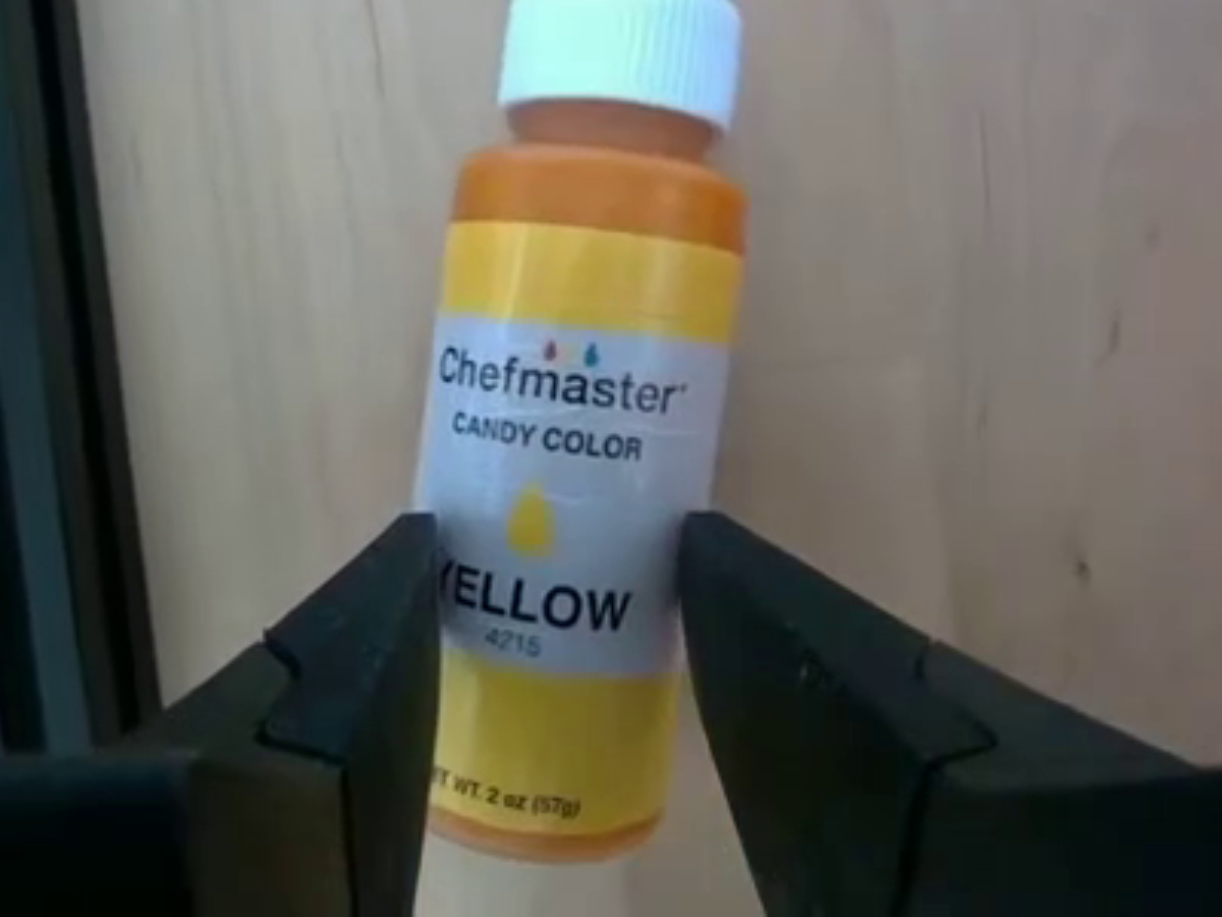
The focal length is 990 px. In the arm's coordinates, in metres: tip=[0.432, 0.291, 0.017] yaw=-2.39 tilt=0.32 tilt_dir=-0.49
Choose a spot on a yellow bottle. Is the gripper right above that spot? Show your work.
Yellow bottle: pixel (581, 444)
Going straight down, the gripper lands at: (558, 548)
Gap right in the image ≈ 0.002 m
Gap up in the image ≈ 0.013 m
Image right, in the arm's axes = (cos(yaw), sin(yaw)) = (cos(-2.39), sin(-2.39)) = (-0.731, -0.683)
Image up, in the arm's axes = (-sin(yaw), cos(yaw)) = (0.683, -0.731)
Move = gap right × image right + gap up × image up = 0.002 × (-0.731, -0.683) + 0.013 × (0.683, -0.731) = (0.007, -0.011) m
New position = tip + move = (0.432, 0.291) + (0.007, -0.011) = (0.439, 0.280) m
Length of the move = √(0.007² + (-0.011)²) = 0.013 m
Lined up (within 0.02 m)? 0.013 < 0.02, so yes
